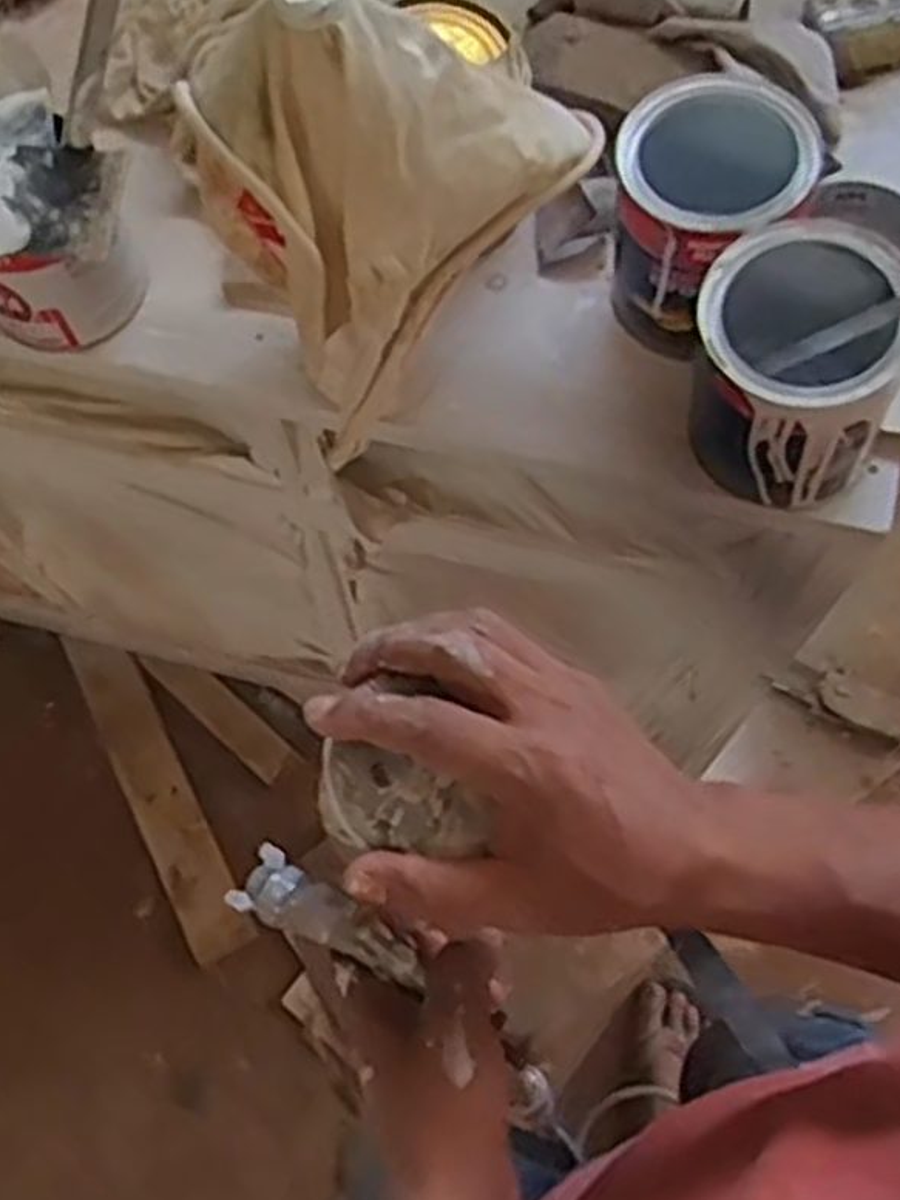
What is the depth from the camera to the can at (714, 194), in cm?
69.7
